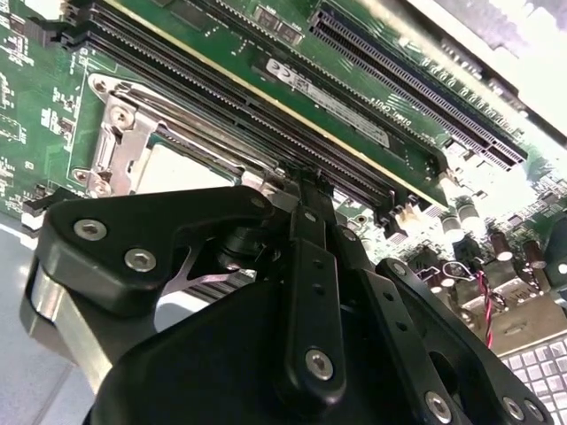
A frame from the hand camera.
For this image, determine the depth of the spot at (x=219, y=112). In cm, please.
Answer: 13.6 cm
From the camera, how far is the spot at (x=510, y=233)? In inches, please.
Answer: 6.3 in
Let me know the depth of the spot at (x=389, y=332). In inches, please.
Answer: 3.1 in
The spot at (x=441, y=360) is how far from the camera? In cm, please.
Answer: 9.2 cm
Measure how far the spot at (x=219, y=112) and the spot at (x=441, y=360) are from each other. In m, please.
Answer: 0.112 m
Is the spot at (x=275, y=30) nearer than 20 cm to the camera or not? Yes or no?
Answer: yes
